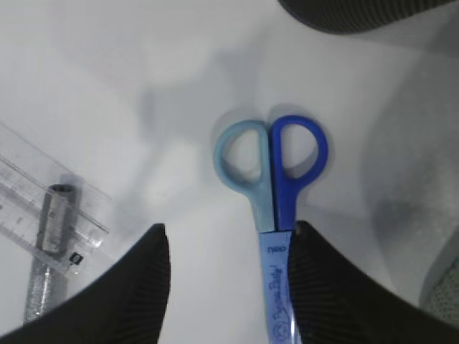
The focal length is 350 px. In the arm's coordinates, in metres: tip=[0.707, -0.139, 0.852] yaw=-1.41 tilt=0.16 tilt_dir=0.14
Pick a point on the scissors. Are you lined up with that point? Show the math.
Scissors: at (272, 180)
Spot straight below the gripper: (225, 186)
Error right in the picture ≈ 0.022 m
Error up in the picture ≈ 0.003 m
Picture right, in the arm's axes = (cos(yaw), sin(yaw)) = (cos(-1.41), sin(-1.41)) = (0.160, -0.987)
Picture up, in the arm's axes = (-sin(yaw), cos(yaw)) = (0.987, 0.160)
Move = error right × picture right + error up × picture up = 0.022 × (0.160, -0.987) + 0.003 × (0.987, 0.160) = (0.006, -0.021) m
Goal = tip + move = (0.707, -0.139) + (0.006, -0.021) = (0.713, -0.160) m
Distance to move = √(0.006² + (-0.021)²) = 0.022 m
Lined up (within 0.02 m)? 0.022 ≥ 0.02, so no
